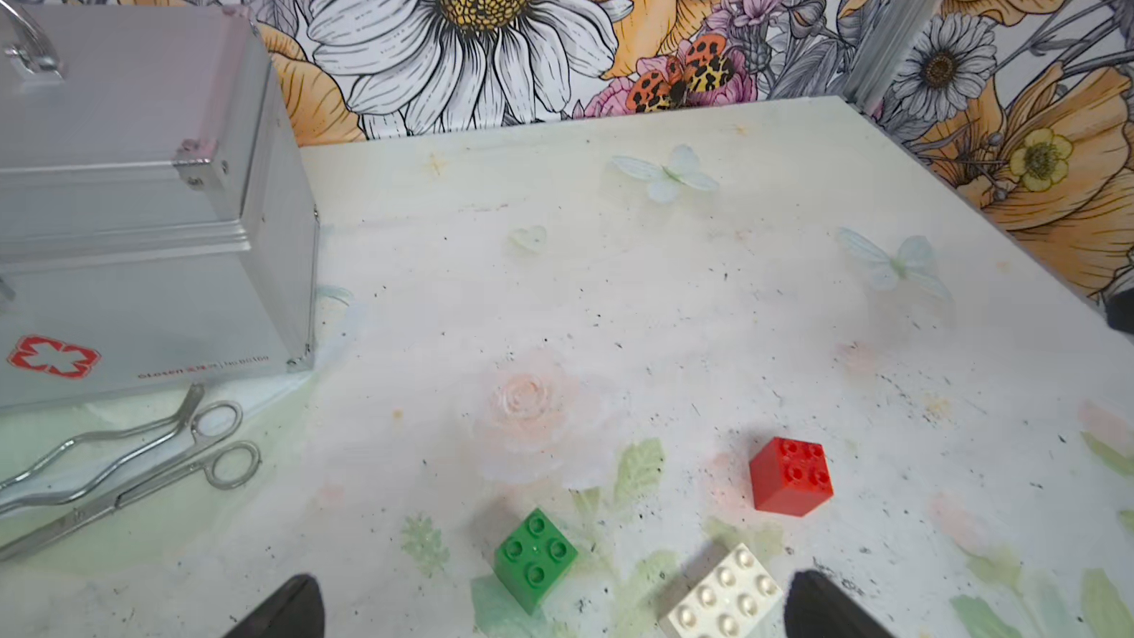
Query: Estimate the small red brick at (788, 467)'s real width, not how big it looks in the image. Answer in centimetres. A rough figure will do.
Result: About 5 centimetres, judging by the image.
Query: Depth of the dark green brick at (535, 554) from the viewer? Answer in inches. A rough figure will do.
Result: Roughly 10 inches.
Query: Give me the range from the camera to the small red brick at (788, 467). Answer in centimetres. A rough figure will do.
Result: That's 29 centimetres.
